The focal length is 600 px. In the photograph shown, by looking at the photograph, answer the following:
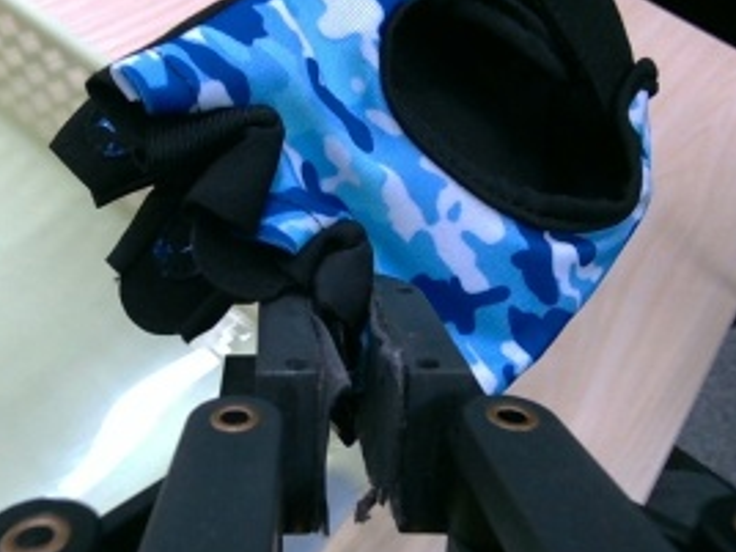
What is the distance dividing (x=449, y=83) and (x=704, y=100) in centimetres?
41.2

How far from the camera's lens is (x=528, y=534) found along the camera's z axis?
5.3cm

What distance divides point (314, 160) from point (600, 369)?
23.2 centimetres

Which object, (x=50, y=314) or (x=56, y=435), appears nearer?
(x=56, y=435)

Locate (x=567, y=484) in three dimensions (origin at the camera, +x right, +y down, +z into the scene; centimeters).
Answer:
(1.8, 2.0, 5.9)

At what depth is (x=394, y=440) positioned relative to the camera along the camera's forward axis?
74 millimetres

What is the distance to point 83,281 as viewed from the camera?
0.25m

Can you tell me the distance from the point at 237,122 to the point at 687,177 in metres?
0.39

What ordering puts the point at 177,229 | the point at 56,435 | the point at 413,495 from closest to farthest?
the point at 413,495 → the point at 177,229 → the point at 56,435

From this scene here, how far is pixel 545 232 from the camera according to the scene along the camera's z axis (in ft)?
0.45

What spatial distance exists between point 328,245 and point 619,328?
26.5cm

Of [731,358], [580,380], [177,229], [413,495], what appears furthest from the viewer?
[731,358]

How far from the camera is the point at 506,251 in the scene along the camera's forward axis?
0.440 feet

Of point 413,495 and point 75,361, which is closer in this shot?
point 413,495

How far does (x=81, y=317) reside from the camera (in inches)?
9.63

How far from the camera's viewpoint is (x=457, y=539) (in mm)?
72

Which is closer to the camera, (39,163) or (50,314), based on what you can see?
(50,314)

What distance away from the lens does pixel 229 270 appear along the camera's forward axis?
0.306ft

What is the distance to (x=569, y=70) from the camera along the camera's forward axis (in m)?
0.13

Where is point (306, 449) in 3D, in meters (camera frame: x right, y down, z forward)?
(-0.007, 0.020, 0.069)

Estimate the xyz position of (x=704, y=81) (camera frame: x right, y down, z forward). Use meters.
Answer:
(0.248, -0.146, 0.481)

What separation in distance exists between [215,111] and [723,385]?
136.6 centimetres

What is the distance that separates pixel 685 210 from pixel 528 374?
0.575 ft
